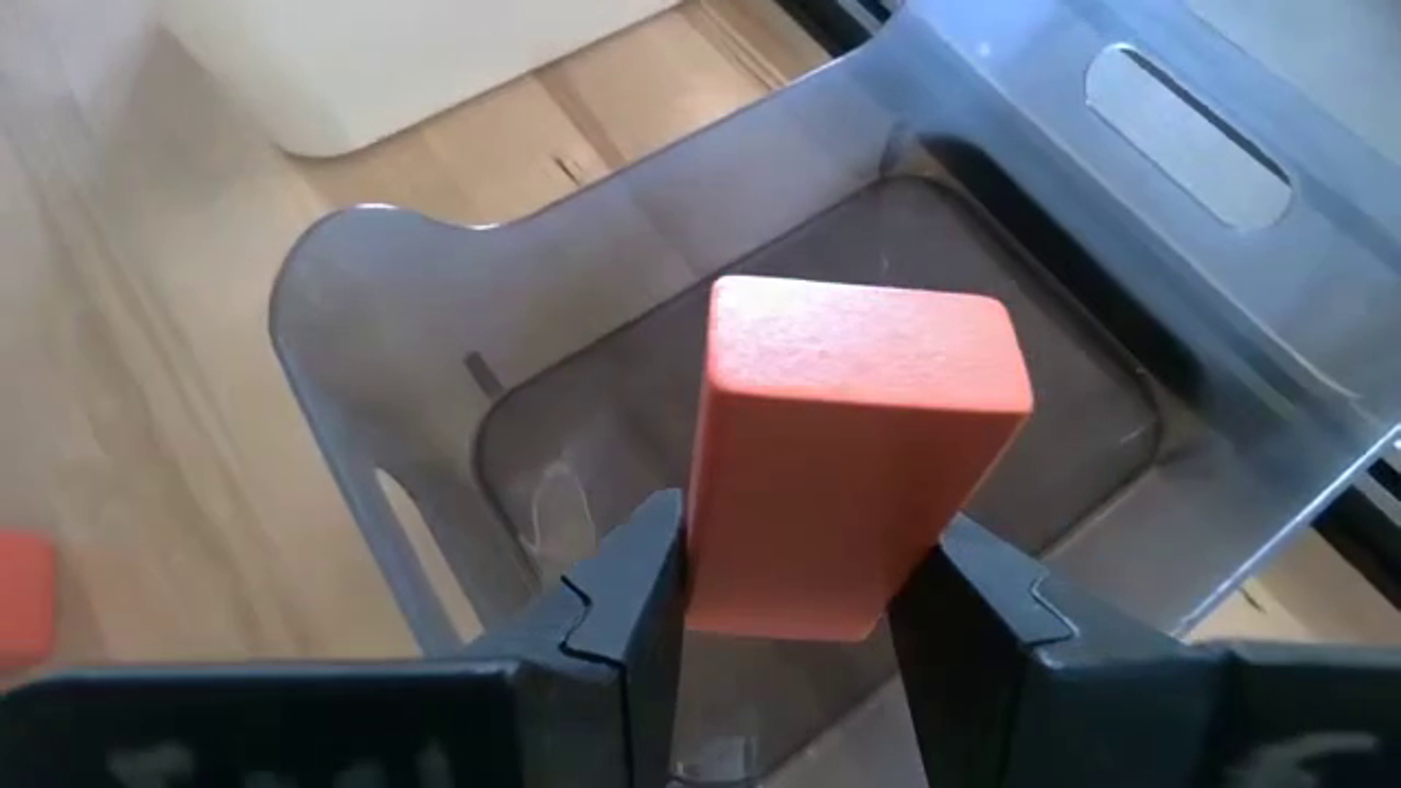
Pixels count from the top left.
Left/right direction to push the dark grey bin at x=438, y=285 to the red block at x=850, y=447: right.
toward the dark grey bin at x=438, y=285, the camera-relative depth direction for the red block at x=850, y=447: farther
The red block at x=850, y=447 is the target; the vertical direction the dark grey bin at x=438, y=285 needs to travel in the image is down.
